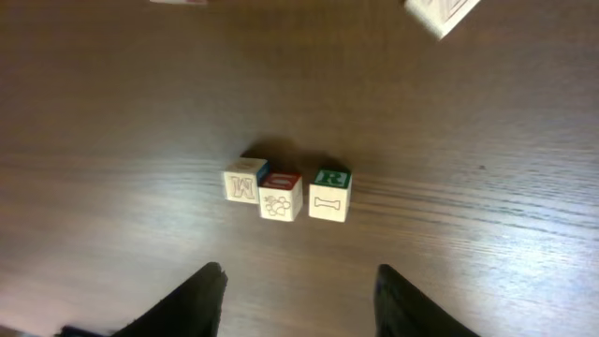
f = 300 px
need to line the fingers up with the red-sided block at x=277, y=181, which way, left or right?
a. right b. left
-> b
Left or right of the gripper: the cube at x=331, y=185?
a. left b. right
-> b
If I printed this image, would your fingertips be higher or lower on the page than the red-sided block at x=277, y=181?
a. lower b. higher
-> a
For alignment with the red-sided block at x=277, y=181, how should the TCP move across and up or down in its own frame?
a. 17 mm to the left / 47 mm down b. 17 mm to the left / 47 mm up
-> a
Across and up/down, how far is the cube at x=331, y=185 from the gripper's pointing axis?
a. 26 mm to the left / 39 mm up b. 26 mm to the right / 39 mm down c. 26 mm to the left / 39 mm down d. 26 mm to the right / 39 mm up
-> b
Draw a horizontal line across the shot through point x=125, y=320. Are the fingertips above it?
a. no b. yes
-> b
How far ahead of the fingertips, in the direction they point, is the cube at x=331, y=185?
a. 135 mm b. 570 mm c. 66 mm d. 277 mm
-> a
